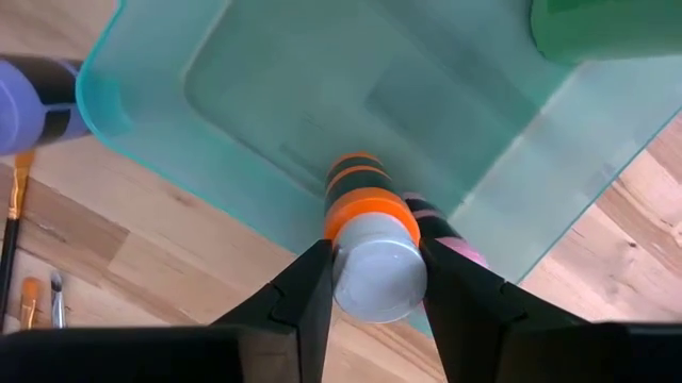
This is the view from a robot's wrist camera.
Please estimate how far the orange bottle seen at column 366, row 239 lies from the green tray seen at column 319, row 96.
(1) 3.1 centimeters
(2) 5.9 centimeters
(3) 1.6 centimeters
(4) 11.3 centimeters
4
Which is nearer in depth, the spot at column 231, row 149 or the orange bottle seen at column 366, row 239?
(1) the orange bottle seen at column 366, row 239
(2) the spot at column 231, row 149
1
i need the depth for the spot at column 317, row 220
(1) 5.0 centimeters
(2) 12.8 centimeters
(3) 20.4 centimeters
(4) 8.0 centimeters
3
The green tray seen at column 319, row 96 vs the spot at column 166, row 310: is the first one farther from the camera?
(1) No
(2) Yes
1
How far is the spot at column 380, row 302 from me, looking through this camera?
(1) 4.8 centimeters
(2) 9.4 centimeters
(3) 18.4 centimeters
2
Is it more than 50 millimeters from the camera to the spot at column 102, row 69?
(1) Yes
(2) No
1
